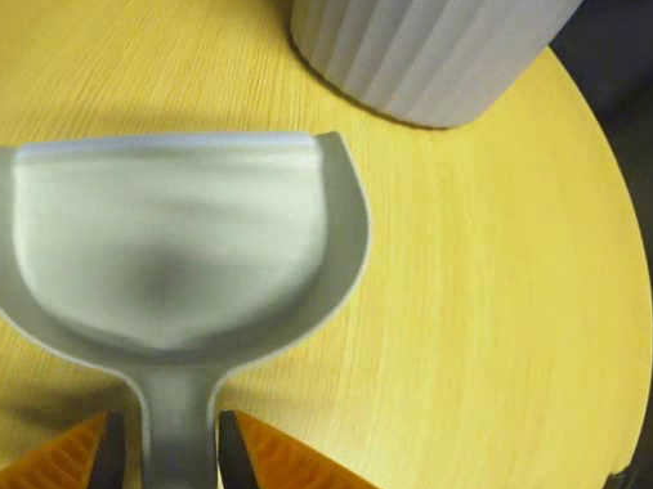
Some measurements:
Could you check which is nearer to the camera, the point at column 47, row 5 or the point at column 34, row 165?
The point at column 34, row 165.
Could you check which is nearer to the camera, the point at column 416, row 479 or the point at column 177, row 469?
The point at column 177, row 469.
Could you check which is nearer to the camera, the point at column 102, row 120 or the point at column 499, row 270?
The point at column 102, row 120.
